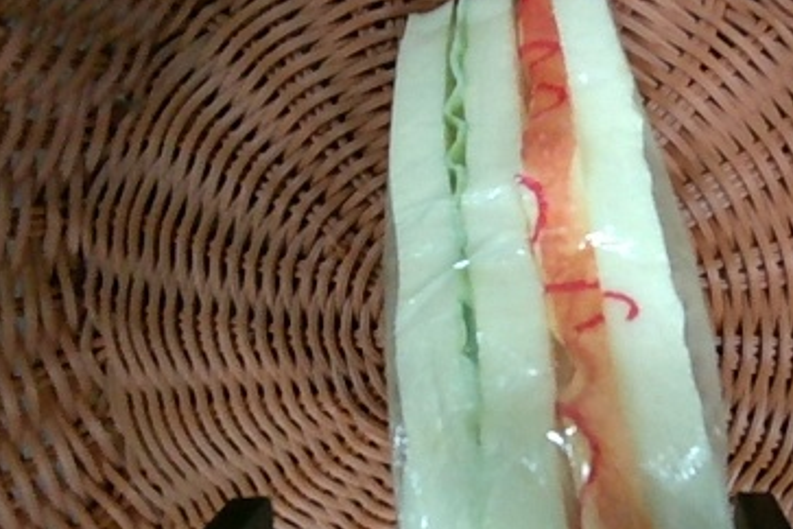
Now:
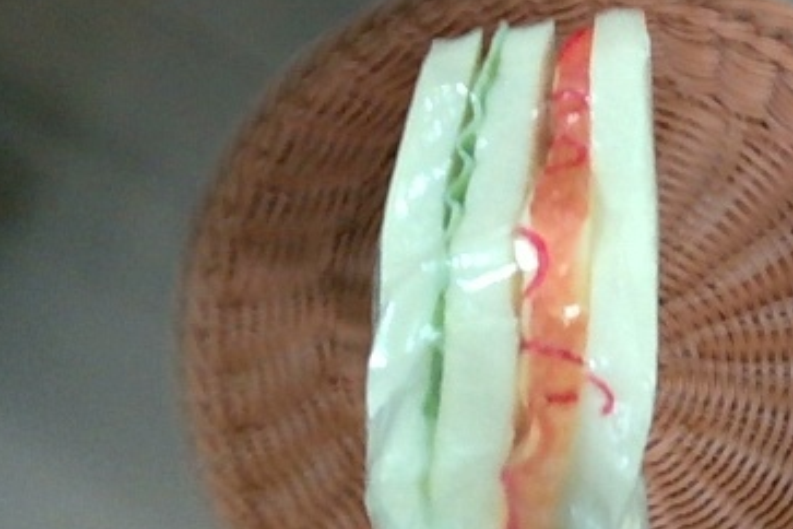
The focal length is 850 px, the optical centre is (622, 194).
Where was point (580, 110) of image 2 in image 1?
moved
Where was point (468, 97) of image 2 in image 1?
moved
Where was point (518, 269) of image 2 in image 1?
moved
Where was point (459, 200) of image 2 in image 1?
moved
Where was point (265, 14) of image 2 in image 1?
out of view
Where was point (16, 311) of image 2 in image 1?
out of view
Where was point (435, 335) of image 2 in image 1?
moved
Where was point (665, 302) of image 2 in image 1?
hidden
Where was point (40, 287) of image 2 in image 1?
out of view
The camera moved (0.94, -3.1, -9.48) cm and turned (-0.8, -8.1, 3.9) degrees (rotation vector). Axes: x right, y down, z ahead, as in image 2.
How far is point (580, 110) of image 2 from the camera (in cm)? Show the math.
Same point in image 1: it moved, so can't triangulate
Depth ~ 13.6 cm
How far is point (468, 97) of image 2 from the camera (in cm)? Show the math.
Same point in image 1: it moved, so can't triangulate
Depth ~ 13.9 cm
